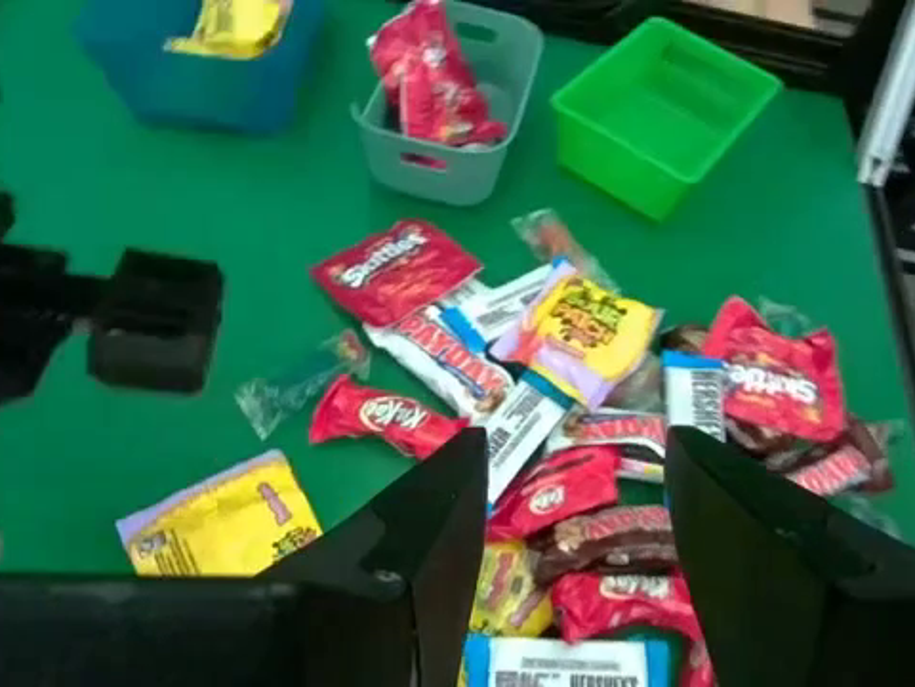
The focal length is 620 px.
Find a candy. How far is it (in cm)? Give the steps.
Pixel: (405, 266)
Opposite edges: (340, 302), (450, 240)
Size in pixels = √((450 - 340)² + (302 - 240)²) = 126 px
Actual size ≈ 8.0 cm
Distance = focal length · actual size / size in pixels = 620 · 8.0 / 126 = 39.4 cm
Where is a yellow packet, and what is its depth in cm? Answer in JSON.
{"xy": [235, 521], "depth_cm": 29.4}
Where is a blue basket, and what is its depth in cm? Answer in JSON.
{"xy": [180, 88], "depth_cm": 40.2}
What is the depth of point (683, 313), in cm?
39.9
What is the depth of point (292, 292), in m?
0.372
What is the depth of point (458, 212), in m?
0.421
